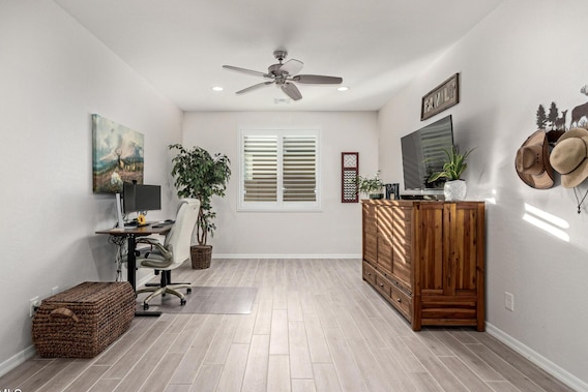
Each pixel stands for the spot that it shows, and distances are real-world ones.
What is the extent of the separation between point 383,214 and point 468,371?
1856mm

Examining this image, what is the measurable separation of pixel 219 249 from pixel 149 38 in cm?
386

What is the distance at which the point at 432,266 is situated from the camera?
9.92 ft

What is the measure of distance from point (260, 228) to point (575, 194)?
4.74 meters

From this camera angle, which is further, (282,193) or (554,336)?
(282,193)

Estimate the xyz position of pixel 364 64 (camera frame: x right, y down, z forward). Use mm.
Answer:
(838, -1568, 4093)

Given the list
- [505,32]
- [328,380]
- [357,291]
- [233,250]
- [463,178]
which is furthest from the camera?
[233,250]

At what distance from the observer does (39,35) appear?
2.52 metres

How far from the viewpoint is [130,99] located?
408 cm

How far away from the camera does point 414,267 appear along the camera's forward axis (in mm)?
3014

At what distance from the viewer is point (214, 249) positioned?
620cm

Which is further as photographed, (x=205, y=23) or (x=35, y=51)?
(x=205, y=23)

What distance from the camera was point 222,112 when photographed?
6.23 m

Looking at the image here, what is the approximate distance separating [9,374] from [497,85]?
4183mm

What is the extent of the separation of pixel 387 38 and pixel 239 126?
3.43 meters

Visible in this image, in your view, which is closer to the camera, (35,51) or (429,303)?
(35,51)

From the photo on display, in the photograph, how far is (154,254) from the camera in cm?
360

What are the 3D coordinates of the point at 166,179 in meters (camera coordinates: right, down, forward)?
(-2.07, -0.27, 5.43)

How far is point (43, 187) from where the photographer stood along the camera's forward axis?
2.59 m

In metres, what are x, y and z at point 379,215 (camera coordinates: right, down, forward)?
(1.00, 0.23, 4.07)

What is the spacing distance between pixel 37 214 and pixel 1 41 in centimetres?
122

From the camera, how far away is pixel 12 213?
2.28 m

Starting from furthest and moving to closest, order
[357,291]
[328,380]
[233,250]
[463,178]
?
1. [233,250]
2. [357,291]
3. [463,178]
4. [328,380]
